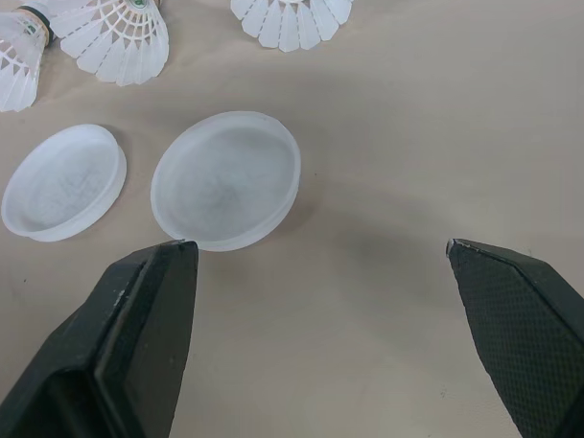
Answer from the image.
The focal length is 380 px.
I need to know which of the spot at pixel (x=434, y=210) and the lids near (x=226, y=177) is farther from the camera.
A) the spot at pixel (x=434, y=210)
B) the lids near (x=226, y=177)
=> B
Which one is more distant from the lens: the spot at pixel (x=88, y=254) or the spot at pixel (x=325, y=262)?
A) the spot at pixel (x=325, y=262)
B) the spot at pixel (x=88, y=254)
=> B
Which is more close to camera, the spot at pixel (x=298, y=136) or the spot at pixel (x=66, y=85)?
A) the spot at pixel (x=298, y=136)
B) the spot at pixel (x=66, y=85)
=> A
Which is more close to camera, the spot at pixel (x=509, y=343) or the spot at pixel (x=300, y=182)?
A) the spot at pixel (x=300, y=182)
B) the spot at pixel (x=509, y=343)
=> B
